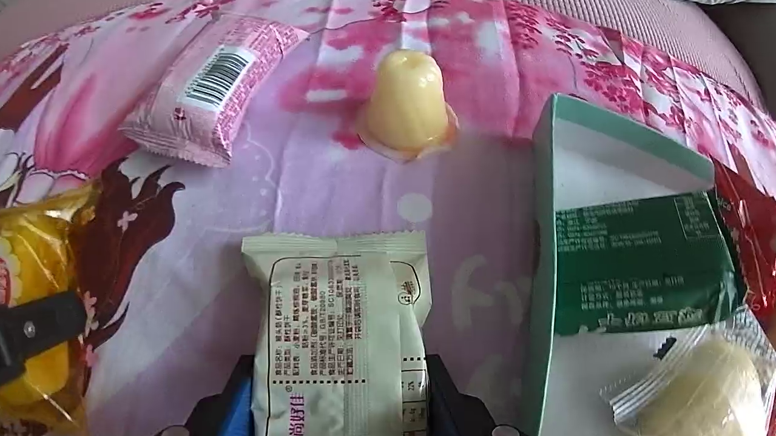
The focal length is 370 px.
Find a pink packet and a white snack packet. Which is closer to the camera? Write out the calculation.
Pink packet: at (213, 88), depth ≈ 14.3 cm
White snack packet: at (338, 311), depth ≈ 10.9 cm
Compare the depths: 10.9 < 14.3
Closer: white snack packet
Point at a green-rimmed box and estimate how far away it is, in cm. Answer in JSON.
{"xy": [545, 264], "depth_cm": 10.8}
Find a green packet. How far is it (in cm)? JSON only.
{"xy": [644, 257], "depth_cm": 8.9}
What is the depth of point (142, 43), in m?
0.211
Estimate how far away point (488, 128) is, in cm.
15.9
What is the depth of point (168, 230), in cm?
14.7
